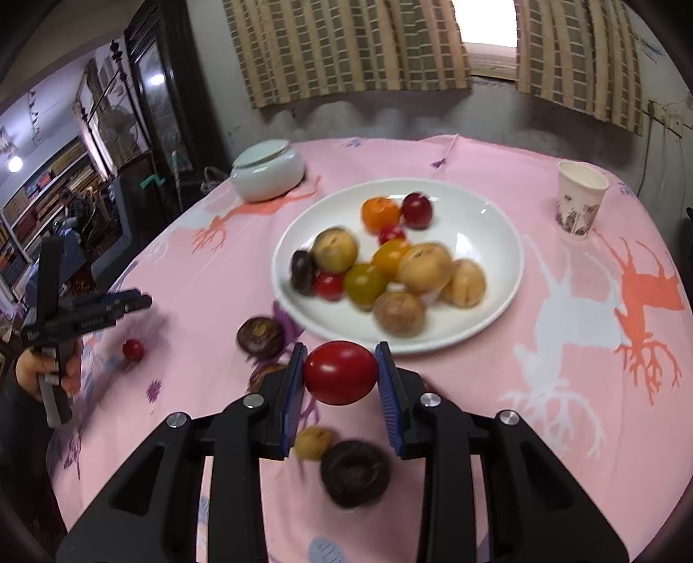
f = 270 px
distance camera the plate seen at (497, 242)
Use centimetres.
24.3 centimetres
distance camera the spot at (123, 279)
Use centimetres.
36.7 centimetres
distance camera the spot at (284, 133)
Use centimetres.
110.8 centimetres
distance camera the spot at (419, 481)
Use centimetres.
13.5 centimetres
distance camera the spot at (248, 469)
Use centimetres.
4.7 centimetres
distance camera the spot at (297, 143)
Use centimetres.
63.7 centimetres
